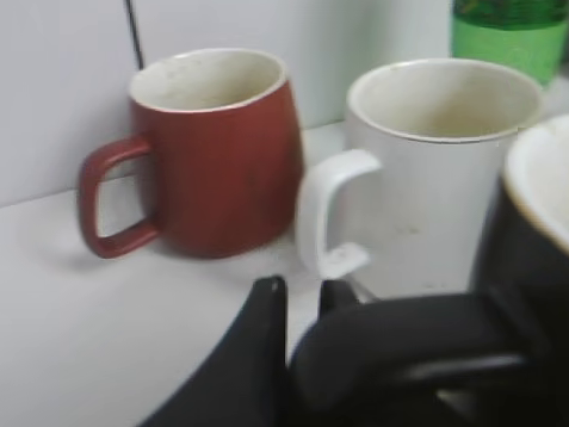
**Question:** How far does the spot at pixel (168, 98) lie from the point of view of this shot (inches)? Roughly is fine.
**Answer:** ~12 in

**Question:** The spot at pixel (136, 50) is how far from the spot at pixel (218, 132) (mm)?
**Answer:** ~119 mm

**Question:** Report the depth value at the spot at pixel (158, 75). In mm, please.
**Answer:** ~307 mm

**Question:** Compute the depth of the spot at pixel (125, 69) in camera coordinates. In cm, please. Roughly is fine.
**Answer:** ~35 cm

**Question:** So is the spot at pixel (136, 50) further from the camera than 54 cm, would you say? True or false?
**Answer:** false

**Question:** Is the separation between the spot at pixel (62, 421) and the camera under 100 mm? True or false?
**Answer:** false

